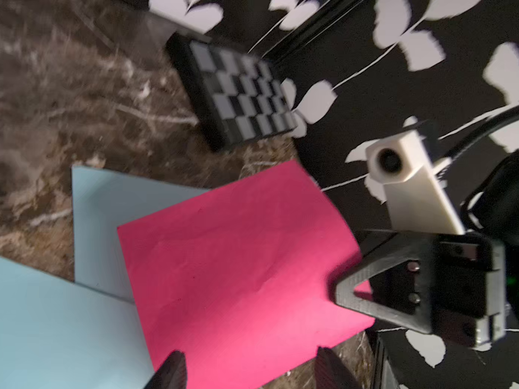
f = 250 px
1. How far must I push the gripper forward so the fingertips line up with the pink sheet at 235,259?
About 7 cm along the axis.
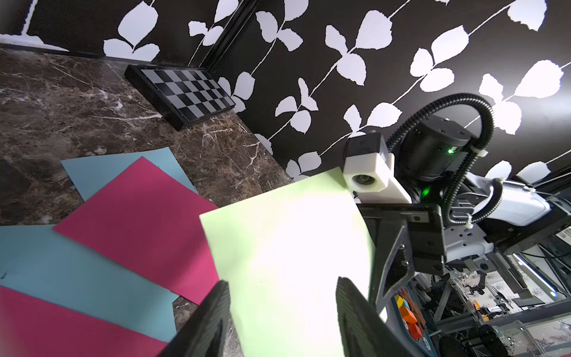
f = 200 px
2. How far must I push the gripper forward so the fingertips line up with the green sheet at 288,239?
About 4 cm along the axis.
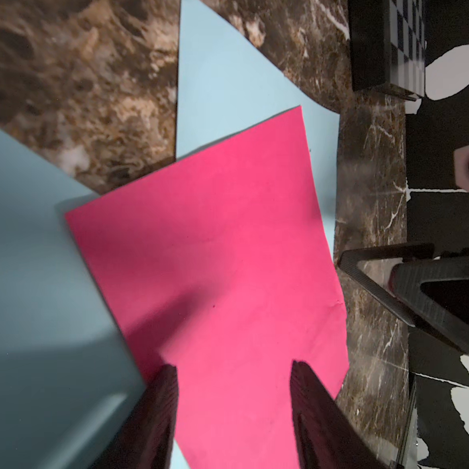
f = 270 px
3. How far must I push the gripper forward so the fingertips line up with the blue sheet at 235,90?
About 7 cm along the axis.
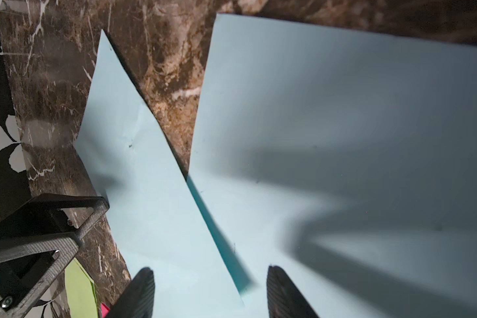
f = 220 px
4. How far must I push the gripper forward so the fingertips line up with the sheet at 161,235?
About 6 cm along the axis.
